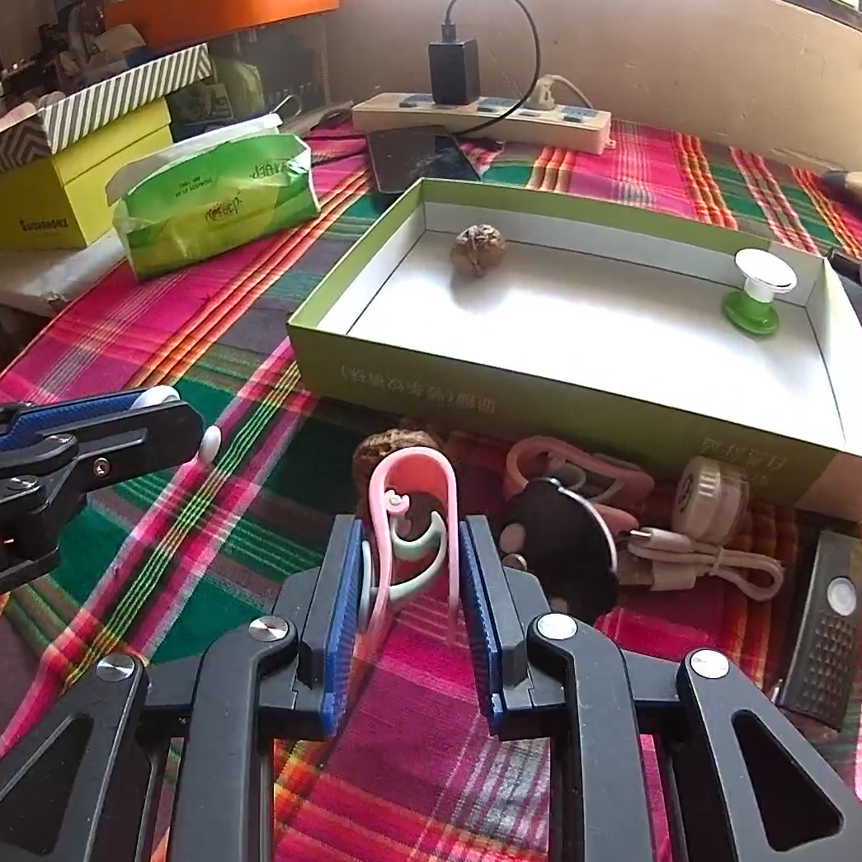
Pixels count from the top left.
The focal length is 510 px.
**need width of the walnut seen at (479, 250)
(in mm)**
roughly 25 mm

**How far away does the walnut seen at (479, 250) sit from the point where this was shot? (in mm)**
roughly 236 mm

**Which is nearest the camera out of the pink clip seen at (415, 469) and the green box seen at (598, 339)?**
the pink clip

